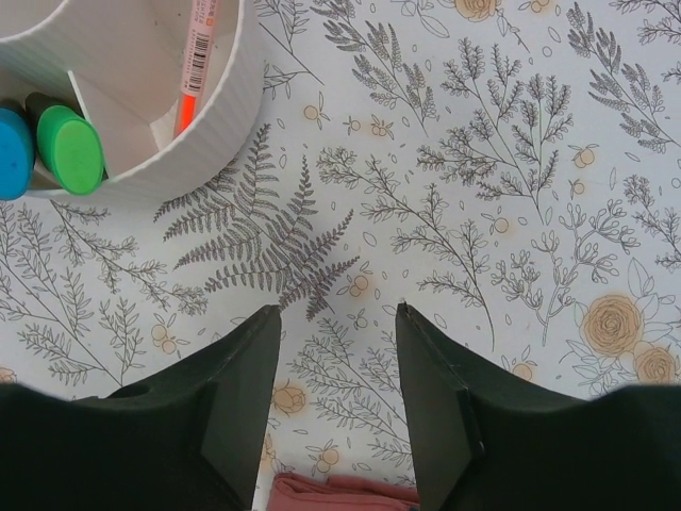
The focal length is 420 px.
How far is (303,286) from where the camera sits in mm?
252

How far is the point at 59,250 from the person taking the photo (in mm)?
245

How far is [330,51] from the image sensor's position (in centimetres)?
24.8

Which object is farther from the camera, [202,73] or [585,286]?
[585,286]

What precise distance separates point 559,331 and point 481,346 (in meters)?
0.051

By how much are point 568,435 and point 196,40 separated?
0.598ft

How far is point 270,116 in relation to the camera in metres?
0.248

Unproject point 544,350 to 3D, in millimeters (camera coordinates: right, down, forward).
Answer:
(128, 57, 261)

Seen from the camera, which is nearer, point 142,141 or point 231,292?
point 142,141

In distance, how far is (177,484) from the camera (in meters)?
0.063

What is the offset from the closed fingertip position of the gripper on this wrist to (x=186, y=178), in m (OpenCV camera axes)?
(-0.070, -0.057, 0.045)

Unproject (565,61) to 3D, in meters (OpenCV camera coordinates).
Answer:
(0.139, -0.123, 0.255)

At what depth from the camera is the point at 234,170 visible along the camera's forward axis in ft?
0.814

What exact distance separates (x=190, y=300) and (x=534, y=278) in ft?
0.692

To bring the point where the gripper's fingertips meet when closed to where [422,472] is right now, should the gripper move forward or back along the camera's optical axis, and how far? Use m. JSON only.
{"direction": "back", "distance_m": 0.049}

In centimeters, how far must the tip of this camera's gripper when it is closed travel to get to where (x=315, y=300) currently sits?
10.5

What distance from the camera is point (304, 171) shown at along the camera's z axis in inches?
9.85

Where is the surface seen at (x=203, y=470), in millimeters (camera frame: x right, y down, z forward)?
(-23, 35, 69)

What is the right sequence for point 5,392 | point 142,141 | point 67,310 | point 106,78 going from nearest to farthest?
point 5,392 < point 106,78 < point 142,141 < point 67,310

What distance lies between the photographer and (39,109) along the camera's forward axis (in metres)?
0.159

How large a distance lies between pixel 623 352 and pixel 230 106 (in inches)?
10.71

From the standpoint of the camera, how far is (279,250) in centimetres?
25.1

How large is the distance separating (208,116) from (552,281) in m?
0.220

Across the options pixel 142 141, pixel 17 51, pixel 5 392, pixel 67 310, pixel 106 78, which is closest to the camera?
pixel 5 392

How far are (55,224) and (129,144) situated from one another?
106 mm

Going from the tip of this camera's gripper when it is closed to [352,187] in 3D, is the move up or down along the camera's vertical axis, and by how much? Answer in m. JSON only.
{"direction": "up", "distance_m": 0.063}

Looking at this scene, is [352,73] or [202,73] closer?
[202,73]
